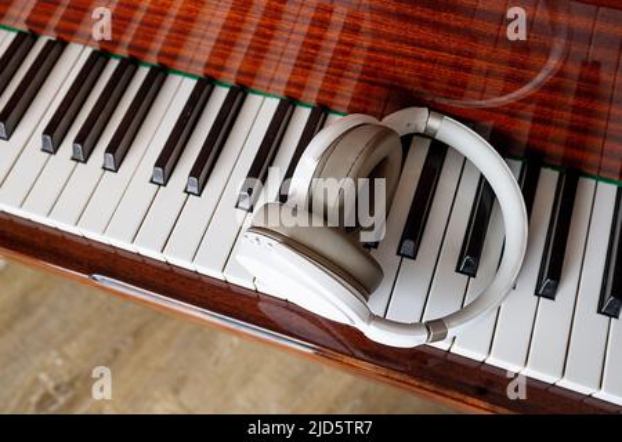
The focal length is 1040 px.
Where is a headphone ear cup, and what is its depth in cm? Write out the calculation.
Location: (319, 245)
Edge pixels: (259, 209), (380, 281)
Span in pixels = √((380 − 259)² + (281 − 209)²) = 141 px
Real span ≈ 7.6 cm
Depth = focal length × real span ÷ span in pixels = 1040 × 7.6 ÷ 141 = 56.1 cm
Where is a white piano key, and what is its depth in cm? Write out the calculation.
Location: (588, 301)
Edge pixels: (582, 392), (604, 183)
Span in pixels = √((604 − 582)² + (392 − 183)²) = 210 px
Real span ≈ 12.7 cm
Depth = focal length × real span ÷ span in pixels = 1040 × 12.7 ÷ 210 = 62.9 cm
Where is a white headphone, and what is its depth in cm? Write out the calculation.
Location: (343, 260)
Edge pixels: (243, 265), (514, 183)
Span in pixels = √((514 − 243)² + (265 − 183)²) = 283 px
Real span ≈ 15.7 cm
Depth = focal length × real span ÷ span in pixels = 1040 × 15.7 ÷ 283 = 57.7 cm
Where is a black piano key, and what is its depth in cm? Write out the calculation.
Location: (557, 235)
Edge pixels: (545, 296), (570, 170)
Span in pixels = √((570 − 545)² + (296 − 170)²) = 128 px
Real span ≈ 8.0 cm
Depth = focal length × real span ÷ span in pixels = 1040 × 8.0 ÷ 128 = 65.0 cm
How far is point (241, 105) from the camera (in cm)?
71.4
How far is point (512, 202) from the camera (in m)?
0.617
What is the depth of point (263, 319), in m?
0.665
